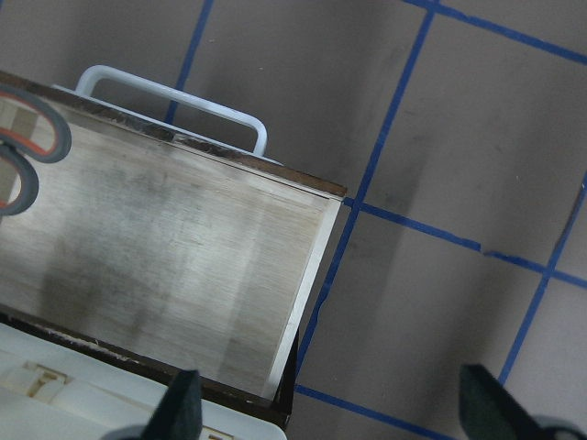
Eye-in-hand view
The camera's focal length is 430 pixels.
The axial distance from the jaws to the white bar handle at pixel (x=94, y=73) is 21cm.
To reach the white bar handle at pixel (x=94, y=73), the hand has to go left.
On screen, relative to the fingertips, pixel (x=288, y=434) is lower.
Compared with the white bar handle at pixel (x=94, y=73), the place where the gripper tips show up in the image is lower.
